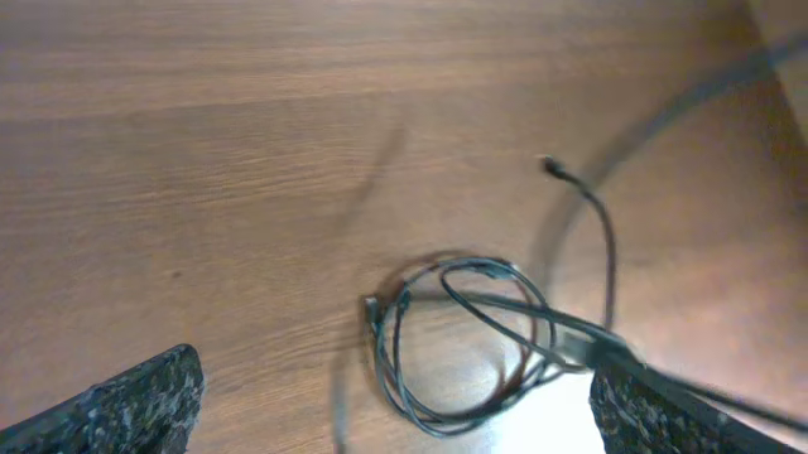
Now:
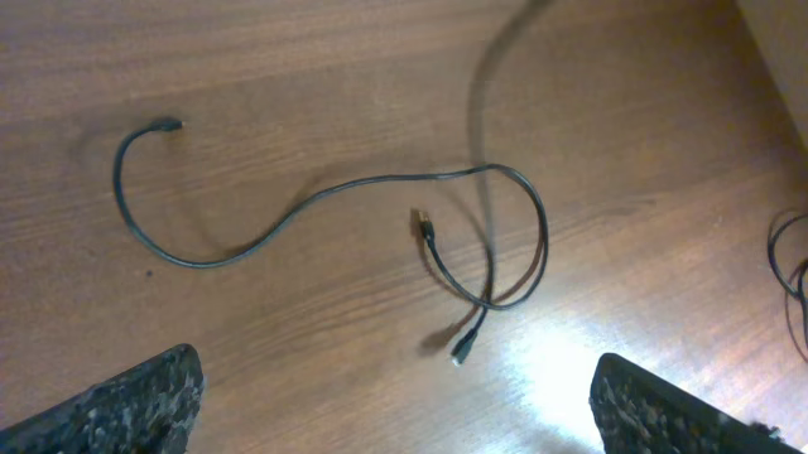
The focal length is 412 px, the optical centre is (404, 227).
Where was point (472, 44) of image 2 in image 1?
[511, 85]
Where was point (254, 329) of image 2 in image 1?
[270, 341]
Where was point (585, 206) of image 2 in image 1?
[607, 254]
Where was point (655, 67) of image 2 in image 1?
[689, 124]
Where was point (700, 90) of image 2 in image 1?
[732, 150]
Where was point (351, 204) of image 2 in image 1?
[378, 228]
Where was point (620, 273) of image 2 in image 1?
[637, 325]
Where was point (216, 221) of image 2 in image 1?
[247, 230]
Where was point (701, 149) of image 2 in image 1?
[729, 209]
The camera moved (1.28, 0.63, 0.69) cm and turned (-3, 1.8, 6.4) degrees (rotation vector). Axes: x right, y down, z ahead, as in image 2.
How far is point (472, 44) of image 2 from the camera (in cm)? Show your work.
In image 1: (511, 85)
Lens distortion: small
With the camera's turn undone = (511, 85) rotated by (3, -1.8, -6.4) degrees = (481, 51)
Shift in x = 481 - 472 = 9 px, too small to triangulate
Estimated depth: about 51.7 cm
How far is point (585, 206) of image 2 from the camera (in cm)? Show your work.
In image 1: (607, 254)
Lens distortion: small
With the camera's turn undone = (607, 254) rotated by (3, -1.8, -6.4) degrees = (592, 210)
Shift in x = 592 - 585 = 7 px, too small to triangulate
Estimated depth: about 51.9 cm
